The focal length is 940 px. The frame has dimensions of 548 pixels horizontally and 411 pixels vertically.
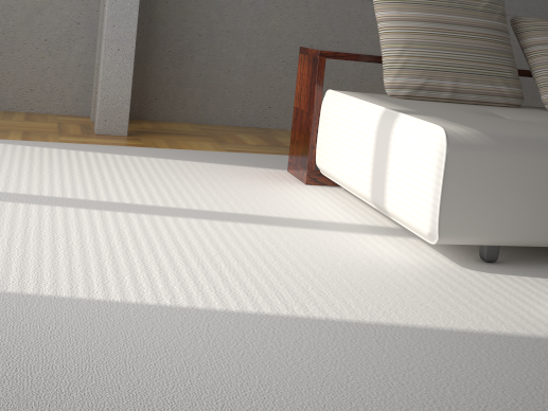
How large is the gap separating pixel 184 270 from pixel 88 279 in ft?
1.08

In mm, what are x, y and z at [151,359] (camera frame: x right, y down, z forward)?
(-295, 369, 2382)

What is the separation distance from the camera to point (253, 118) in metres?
7.30

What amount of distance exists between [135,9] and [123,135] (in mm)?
816

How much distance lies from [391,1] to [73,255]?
2.38m

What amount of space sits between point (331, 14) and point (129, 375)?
17.7 ft

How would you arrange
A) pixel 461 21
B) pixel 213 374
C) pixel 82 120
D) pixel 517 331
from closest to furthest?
pixel 213 374, pixel 517 331, pixel 461 21, pixel 82 120

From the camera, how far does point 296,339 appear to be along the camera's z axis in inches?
103

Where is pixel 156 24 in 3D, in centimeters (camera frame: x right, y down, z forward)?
(-88, -134, 698)

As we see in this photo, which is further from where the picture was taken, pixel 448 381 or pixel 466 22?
pixel 466 22

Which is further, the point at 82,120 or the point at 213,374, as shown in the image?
the point at 82,120

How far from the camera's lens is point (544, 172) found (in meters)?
3.51

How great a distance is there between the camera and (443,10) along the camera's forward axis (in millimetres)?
4824

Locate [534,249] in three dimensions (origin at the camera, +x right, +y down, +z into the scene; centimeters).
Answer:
(110, 19, 394)

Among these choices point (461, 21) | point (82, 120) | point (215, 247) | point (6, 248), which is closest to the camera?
point (6, 248)

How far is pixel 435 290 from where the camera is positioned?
3.19 metres

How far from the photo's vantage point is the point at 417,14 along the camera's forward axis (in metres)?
4.78

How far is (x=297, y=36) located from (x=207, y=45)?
2.32 ft

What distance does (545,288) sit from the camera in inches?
131

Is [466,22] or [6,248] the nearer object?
[6,248]

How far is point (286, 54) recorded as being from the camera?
7253 mm

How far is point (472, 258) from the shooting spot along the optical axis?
368 centimetres

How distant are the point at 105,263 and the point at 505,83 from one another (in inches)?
98.8
